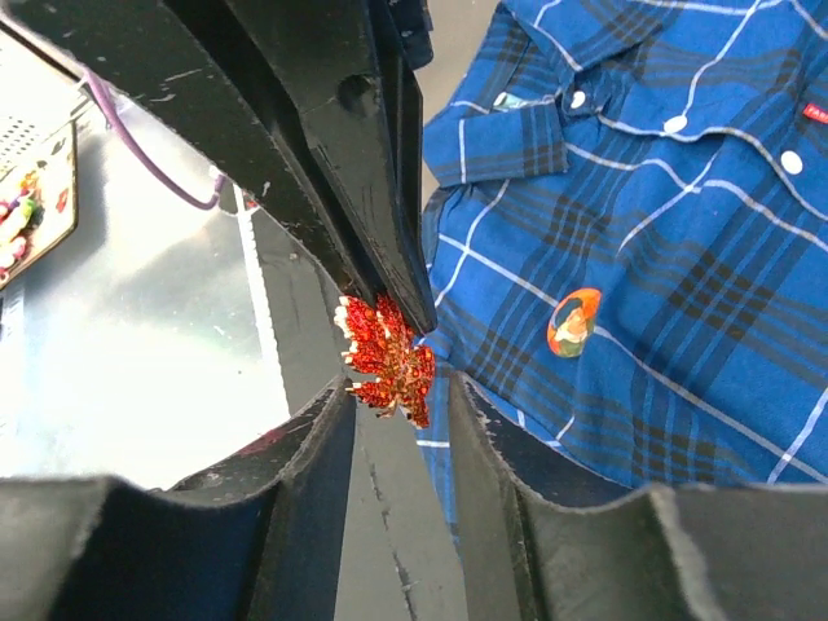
Question: Is this statement false or true: the round orange badge at column 573, row 320 is not to the left of the red glittery leaf-shaped brooch at column 386, row 355?
Answer: true

Question: Which appears later when sweeping across the photo from left to right, the red glittery leaf-shaped brooch at column 386, row 355 or the round orange badge at column 573, row 320?
Answer: the round orange badge

Question: A robot ignoring depth compares the image sizes of the round orange badge at column 573, row 320 and the red glittery leaf-shaped brooch at column 386, row 355. Would it overestimate or underestimate the true size of the round orange badge at column 573, row 320 relative to the red glittery leaf-shaped brooch at column 386, row 355?
Answer: underestimate

